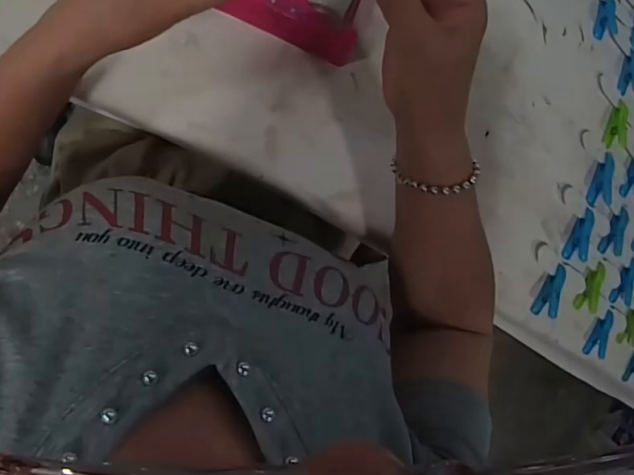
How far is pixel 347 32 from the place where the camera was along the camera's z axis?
361 mm

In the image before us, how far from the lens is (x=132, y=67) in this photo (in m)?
0.343

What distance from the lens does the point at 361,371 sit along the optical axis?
28.1 centimetres

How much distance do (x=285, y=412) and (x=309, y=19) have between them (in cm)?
26.7

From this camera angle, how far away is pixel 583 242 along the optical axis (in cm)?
46.4

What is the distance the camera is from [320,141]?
15.35 inches

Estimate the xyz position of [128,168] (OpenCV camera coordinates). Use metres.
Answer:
(-0.170, -0.063, 0.425)

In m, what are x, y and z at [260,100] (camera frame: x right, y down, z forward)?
(-0.042, -0.106, 0.373)

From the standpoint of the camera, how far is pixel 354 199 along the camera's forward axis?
0.406m

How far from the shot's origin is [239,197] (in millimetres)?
463

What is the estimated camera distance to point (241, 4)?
0.332m

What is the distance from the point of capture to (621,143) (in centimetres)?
44.9

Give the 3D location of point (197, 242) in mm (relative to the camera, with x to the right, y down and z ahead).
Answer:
(-64, 3, 260)
